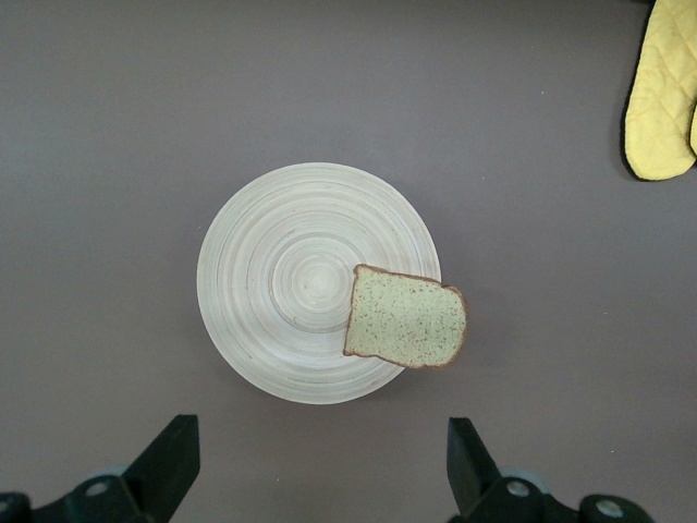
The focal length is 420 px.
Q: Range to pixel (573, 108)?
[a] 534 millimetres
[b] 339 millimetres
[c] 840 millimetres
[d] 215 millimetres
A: a
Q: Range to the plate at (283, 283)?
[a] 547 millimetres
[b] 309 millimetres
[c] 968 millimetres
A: a
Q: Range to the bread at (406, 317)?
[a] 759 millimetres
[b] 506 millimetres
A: b
